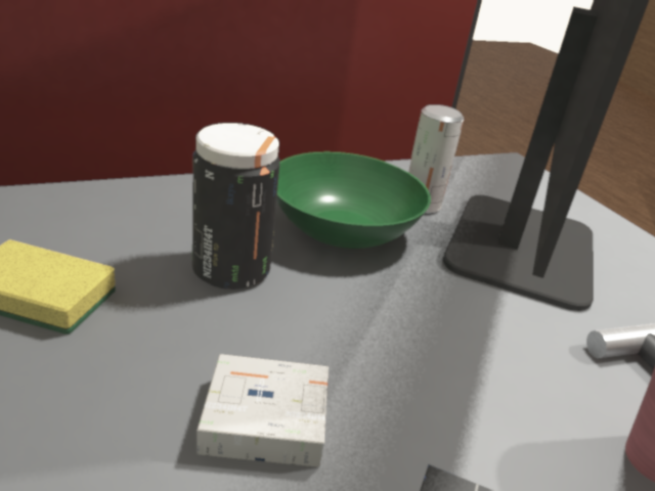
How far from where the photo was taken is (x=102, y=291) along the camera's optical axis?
535 millimetres

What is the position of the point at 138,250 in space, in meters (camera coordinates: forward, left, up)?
(0.622, 0.197, -0.005)

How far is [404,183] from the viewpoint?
2.414 feet

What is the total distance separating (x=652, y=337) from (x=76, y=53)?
825mm

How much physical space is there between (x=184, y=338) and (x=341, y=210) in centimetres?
29.9

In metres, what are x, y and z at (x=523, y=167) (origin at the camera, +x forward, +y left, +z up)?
(0.657, -0.222, 0.089)

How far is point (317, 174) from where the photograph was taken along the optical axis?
75.5 centimetres

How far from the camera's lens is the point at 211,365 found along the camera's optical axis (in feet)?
1.608

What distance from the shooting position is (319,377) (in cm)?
45.6

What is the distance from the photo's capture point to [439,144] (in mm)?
721

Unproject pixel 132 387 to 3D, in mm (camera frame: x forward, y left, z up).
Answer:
(460, 150, -110)

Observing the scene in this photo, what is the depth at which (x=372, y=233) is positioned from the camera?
0.617 meters

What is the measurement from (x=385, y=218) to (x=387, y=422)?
0.323 metres

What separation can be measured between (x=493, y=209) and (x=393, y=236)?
0.724 ft

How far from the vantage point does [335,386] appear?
19.17 inches

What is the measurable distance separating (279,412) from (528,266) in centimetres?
37.9

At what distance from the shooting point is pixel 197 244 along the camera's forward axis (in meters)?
0.567

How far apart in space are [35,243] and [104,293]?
12.6cm
